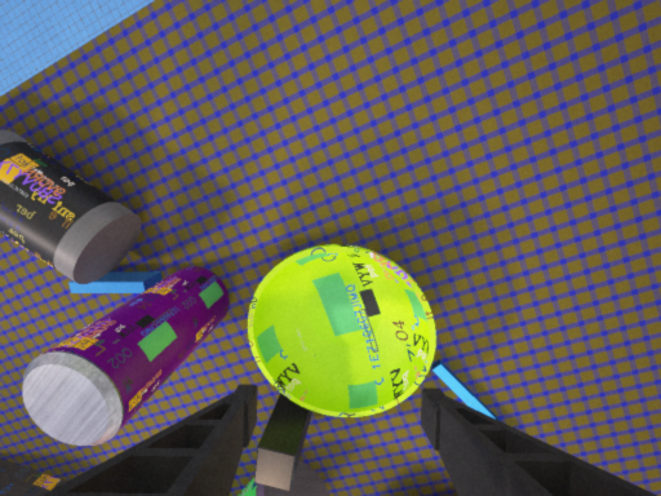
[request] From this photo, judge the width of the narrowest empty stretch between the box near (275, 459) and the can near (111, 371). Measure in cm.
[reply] 7.4 cm.
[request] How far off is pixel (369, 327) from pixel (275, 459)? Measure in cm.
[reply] 11.0 cm.
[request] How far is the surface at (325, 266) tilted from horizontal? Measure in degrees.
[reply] 34°.
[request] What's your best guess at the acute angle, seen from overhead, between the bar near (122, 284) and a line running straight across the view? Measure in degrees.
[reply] 4°.
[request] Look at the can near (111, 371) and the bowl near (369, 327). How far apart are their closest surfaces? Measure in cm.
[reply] 2.8 cm.
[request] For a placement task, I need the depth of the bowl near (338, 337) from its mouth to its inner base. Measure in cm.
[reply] 3.6 cm.
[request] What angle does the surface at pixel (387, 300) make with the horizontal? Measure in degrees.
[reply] 28°.
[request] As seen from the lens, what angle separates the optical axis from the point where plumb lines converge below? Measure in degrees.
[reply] 18°.
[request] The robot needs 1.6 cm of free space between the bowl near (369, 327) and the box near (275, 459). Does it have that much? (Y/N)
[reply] N.
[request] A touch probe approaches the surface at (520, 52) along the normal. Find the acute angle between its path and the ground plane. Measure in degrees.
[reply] 90°.
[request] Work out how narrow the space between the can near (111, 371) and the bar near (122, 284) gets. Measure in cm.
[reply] 0.7 cm.
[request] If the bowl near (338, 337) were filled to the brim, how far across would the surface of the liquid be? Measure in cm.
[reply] 12.0 cm.
